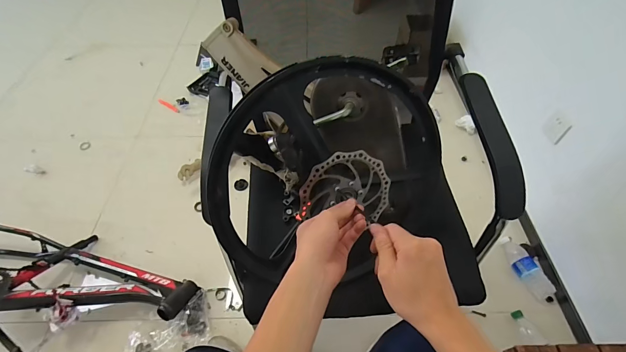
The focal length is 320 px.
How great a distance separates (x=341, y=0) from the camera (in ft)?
7.41

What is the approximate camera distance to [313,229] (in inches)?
14.63

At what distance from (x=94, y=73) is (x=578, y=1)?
221.9 centimetres

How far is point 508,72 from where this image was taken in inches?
50.65

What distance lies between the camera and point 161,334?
951 millimetres

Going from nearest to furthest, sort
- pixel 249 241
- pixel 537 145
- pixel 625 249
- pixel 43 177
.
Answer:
1. pixel 249 241
2. pixel 625 249
3. pixel 537 145
4. pixel 43 177

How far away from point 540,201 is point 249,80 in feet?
3.43

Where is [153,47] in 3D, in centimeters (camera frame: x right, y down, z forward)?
(-102.1, -82.4, 203.2)

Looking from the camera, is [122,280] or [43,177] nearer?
[122,280]

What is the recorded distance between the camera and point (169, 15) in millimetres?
2279

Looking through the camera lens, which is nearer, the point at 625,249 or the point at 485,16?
the point at 625,249

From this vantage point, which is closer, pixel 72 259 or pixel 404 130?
pixel 404 130

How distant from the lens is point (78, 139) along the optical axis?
1527 millimetres

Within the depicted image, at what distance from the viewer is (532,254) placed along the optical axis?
3.636 ft

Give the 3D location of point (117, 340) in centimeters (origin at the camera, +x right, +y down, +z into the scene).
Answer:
(-58.6, 49.3, 95.1)

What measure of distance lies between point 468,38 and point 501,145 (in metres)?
1.23

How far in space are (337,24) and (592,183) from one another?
5.551 feet

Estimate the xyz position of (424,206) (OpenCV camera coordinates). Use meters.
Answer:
(0.220, 0.059, 0.627)

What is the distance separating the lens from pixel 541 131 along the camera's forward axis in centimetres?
106.7

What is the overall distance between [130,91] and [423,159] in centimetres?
171.9

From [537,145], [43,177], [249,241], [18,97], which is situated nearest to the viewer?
[249,241]

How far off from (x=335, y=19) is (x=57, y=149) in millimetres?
1749

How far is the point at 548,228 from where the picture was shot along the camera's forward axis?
1051 millimetres
